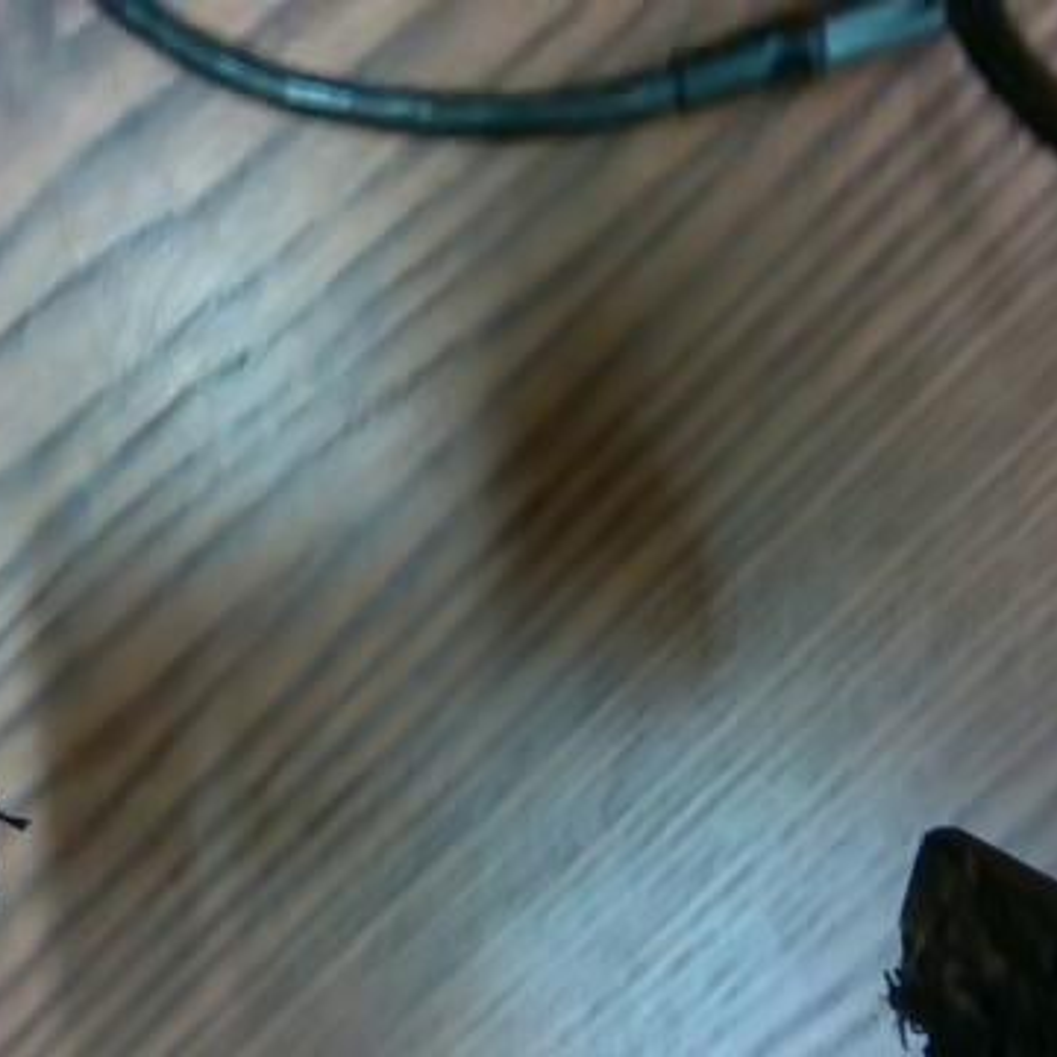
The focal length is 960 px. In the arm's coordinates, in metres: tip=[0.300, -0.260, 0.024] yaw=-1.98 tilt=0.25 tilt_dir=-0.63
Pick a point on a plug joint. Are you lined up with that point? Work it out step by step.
Plug joint: at (515, 107)
Spot straight below the gripper: (433, 736)
Offset right in the image ≈ 0.009 m
Offset up in the image ≈ 0.079 m
Image right, in the arm's axes = (cos(yaw), sin(yaw)) = (cos(-1.98), sin(-1.98)) = (-0.398, -0.917)
Image up, in the arm's axes = (-sin(yaw), cos(yaw)) = (0.917, -0.398)
Move = offset right * image right + offset up * image up = 0.009 * (-0.398, -0.917) + 0.079 * (0.917, -0.398) = (0.069, -0.040) m
Goal = tip + move = (0.300, -0.260) + (0.069, -0.040) = (0.369, -0.300) m
Distance to move = sqrt(0.069^2 + (-0.040)^2) = 0.080 m
Lined up (within 0.02 m)? 0.080 >= 0.02, so no
